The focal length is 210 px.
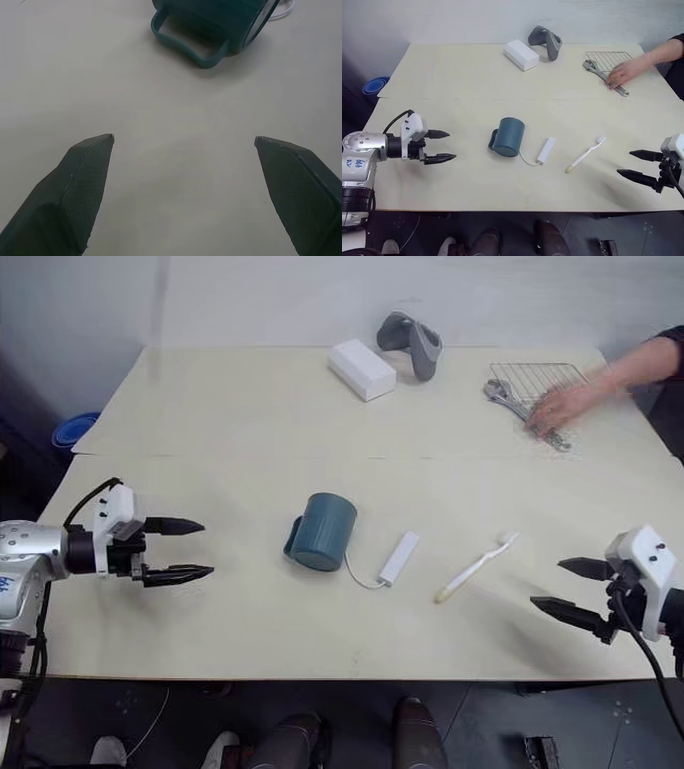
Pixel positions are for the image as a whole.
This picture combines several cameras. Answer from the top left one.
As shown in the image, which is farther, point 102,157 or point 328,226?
point 102,157

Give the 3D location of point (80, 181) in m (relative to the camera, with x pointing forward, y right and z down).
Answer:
(0.066, -0.028, 0.017)

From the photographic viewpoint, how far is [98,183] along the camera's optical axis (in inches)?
3.18

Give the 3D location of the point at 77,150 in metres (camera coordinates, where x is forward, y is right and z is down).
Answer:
(0.073, -0.033, 0.008)

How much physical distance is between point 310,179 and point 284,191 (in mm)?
14

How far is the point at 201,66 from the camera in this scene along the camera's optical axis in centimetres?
21.1

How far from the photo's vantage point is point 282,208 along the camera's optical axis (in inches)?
3.05

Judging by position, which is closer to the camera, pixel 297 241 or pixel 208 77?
pixel 297 241

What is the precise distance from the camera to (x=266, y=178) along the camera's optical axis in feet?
0.296

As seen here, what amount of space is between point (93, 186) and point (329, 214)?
74 mm

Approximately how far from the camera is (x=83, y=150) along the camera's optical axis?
0.239 feet

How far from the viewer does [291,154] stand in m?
0.074

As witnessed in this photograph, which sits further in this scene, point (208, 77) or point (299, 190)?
point (208, 77)

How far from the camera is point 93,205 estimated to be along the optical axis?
75 millimetres

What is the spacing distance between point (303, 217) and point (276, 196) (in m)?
0.016

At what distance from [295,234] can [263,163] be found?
0.103 ft

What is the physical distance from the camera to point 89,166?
2.85 inches
